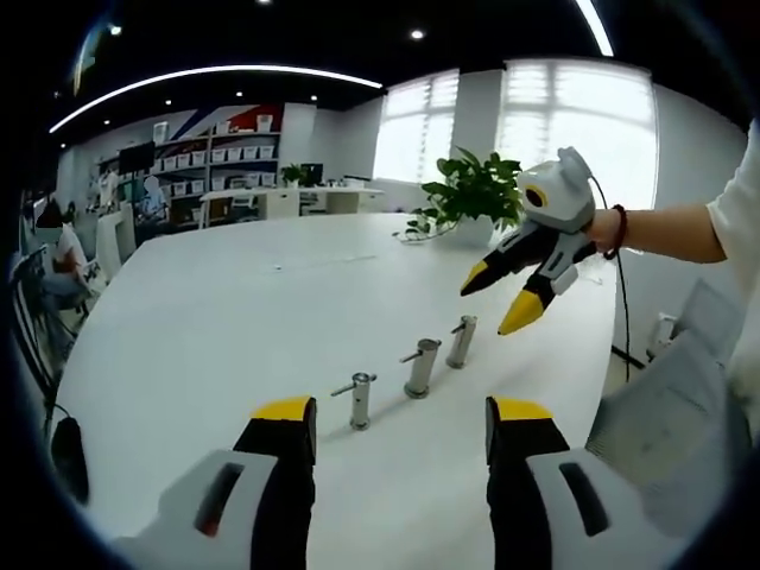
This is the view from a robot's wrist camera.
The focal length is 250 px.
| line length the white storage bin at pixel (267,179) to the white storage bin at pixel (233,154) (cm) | 94.2 |
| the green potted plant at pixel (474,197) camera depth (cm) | 77.5 |
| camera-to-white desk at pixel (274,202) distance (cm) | 254.4 |
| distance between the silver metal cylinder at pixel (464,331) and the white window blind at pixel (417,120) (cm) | 383.5 |
